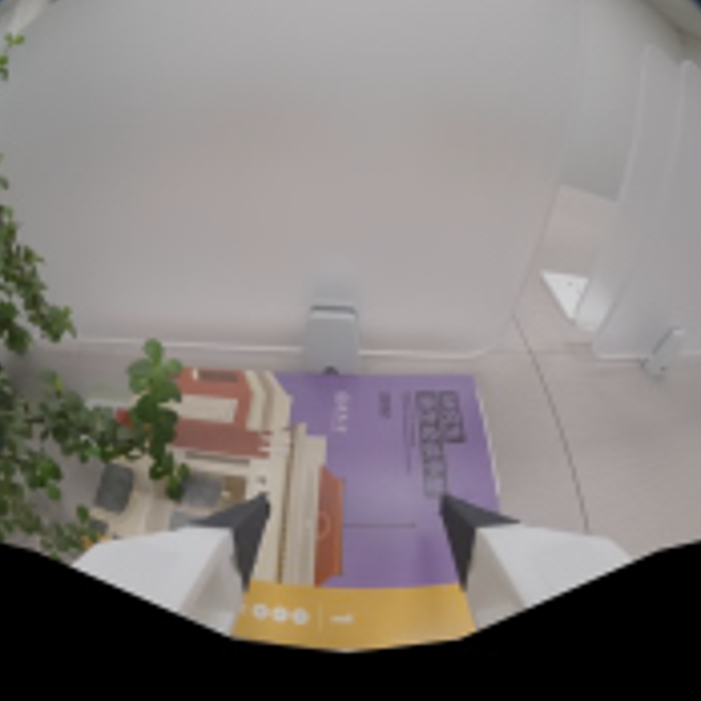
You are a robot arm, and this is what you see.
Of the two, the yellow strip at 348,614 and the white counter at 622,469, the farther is the white counter.
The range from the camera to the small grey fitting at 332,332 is 22.9cm.
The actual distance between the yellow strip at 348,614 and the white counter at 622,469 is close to 22.8cm.
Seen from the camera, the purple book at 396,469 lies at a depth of 20.0cm.
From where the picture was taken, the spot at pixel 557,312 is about 32.7cm away.
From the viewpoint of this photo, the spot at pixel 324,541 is 17.1cm away.
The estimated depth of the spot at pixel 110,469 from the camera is 18.7cm.
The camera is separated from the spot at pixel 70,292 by 21.5cm.
